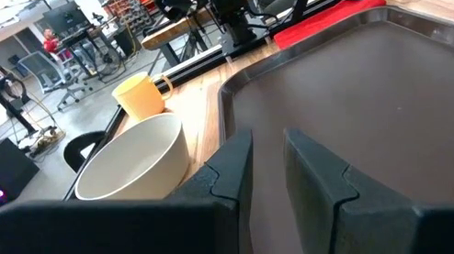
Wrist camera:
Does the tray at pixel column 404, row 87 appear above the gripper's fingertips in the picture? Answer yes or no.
yes

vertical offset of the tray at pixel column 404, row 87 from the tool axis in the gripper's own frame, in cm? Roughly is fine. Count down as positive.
7

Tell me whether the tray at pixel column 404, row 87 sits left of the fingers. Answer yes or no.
no

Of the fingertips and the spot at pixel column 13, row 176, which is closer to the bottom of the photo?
the spot at pixel column 13, row 176

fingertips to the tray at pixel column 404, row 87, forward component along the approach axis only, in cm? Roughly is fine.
25

